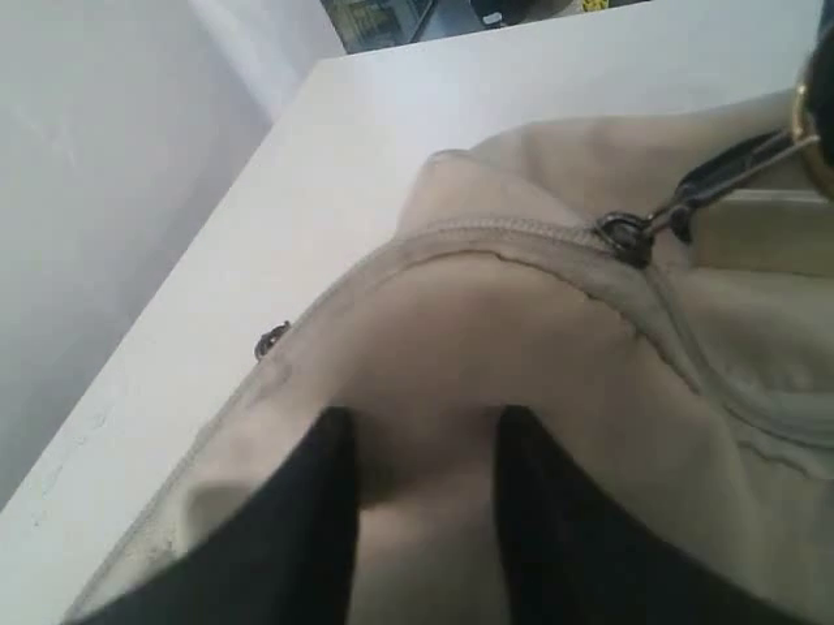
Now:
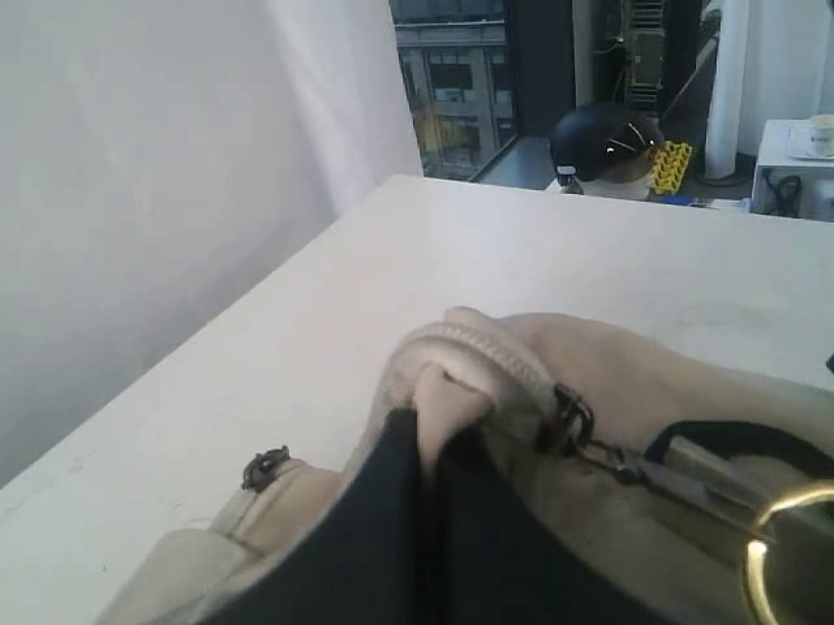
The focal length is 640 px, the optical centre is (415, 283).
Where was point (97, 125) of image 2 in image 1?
out of view
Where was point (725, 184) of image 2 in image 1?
out of view
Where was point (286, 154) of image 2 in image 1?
[200, 66]
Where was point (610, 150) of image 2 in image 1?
out of view
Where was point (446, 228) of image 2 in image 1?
[387, 98]
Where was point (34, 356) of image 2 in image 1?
[18, 334]
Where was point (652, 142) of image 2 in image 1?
out of view
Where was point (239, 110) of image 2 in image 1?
[135, 29]
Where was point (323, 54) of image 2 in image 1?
out of view
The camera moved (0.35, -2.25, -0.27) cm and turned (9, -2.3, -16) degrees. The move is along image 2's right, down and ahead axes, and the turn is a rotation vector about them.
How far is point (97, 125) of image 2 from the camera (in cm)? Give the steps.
In image 1: out of view, so can't triangulate
Depth ≈ 50.6 cm
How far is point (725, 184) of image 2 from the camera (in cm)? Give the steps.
In image 1: out of view, so can't triangulate
Depth ≈ 183.7 cm
